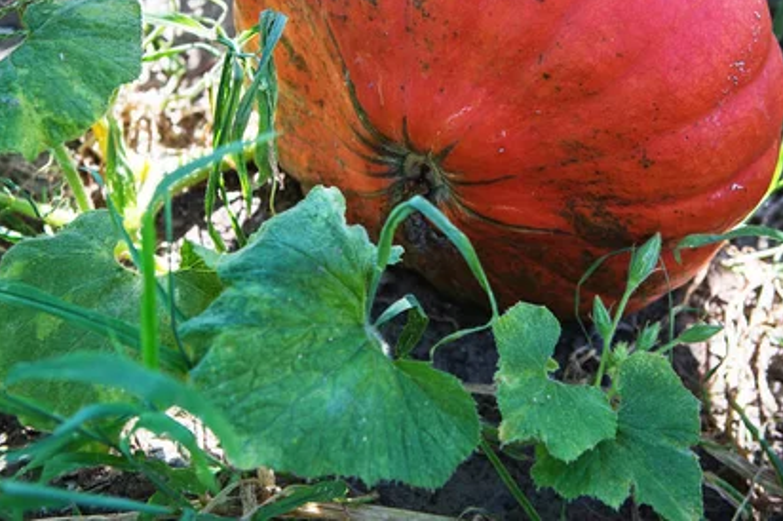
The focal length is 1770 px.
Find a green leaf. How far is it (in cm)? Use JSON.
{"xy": [324, 362], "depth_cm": 82.2}
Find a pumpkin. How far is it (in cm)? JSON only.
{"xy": [515, 48], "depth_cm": 95.0}
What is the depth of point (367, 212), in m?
1.04
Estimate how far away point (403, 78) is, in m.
0.97
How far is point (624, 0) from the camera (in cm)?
95.2
